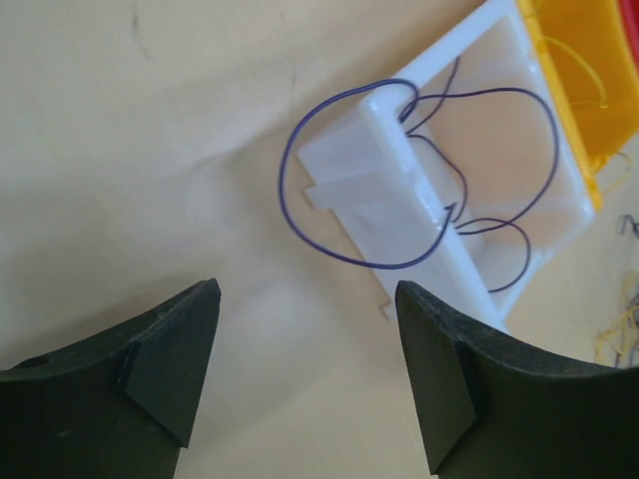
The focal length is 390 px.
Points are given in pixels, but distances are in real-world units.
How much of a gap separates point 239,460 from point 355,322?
9.7cm

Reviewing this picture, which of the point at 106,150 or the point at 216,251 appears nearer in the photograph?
the point at 106,150

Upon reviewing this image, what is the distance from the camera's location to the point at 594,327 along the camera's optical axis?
408 millimetres

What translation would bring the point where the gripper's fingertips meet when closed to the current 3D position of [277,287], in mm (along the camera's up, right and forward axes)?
(-7, -18, 59)

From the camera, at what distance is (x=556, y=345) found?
366 mm

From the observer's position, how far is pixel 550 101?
21.4cm

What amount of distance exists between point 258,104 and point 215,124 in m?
0.03

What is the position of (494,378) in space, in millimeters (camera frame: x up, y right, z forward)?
(-24, 30, 68)

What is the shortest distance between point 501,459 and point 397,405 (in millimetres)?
198

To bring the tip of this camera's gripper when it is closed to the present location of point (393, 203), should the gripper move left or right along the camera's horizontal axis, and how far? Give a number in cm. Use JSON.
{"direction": "right", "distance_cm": 3.7}

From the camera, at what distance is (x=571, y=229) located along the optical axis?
0.807 feet

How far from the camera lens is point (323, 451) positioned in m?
0.22

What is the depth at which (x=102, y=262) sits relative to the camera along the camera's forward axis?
164 mm

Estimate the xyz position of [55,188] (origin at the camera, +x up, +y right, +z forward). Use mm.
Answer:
(23, -107, 155)

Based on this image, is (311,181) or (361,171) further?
(311,181)

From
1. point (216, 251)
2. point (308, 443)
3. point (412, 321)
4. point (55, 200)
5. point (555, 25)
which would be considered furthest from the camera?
point (555, 25)

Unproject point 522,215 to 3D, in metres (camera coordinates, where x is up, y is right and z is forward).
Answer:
(0.019, 0.125, 0.241)

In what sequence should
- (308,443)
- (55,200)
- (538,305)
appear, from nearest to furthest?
1. (55,200)
2. (308,443)
3. (538,305)

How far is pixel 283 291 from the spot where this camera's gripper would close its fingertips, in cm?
6.3

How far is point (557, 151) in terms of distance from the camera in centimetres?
22.4

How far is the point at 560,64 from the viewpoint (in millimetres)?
302

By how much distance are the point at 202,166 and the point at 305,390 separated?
132 mm

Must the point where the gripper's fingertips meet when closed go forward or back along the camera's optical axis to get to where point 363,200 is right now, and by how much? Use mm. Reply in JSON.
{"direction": "forward", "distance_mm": 38}

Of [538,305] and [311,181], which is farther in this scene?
[538,305]

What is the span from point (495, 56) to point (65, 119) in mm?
212

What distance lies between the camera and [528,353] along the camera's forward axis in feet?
0.26

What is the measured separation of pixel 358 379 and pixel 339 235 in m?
0.09
